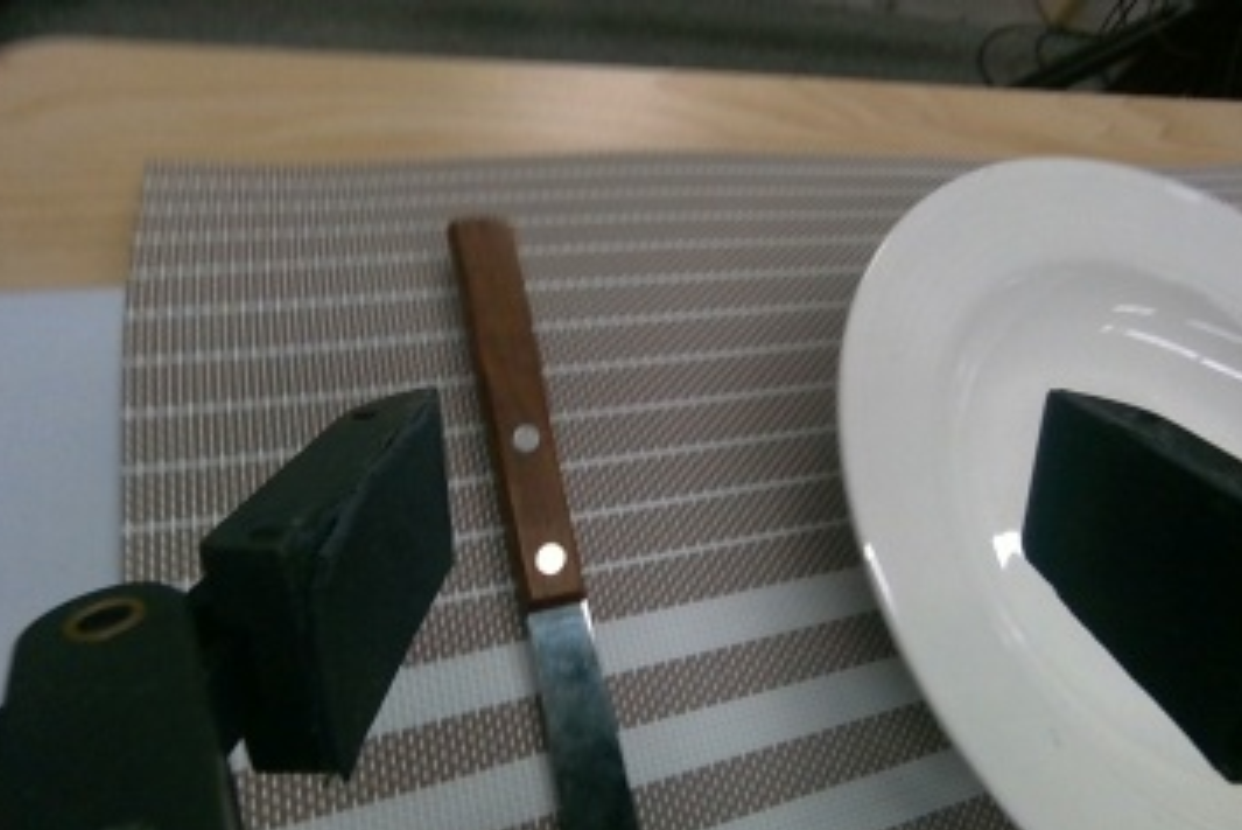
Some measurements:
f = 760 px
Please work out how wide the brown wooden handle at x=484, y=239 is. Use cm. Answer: I'd estimate 1.4 centimeters.
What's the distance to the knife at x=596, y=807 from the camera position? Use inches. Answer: That's 5.9 inches.
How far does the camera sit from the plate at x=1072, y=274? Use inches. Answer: It's about 8.8 inches away.
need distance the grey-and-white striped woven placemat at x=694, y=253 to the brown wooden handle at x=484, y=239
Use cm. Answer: 6.5 centimeters or so.
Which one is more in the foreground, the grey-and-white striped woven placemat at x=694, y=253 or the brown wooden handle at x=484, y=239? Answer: The brown wooden handle is in front.
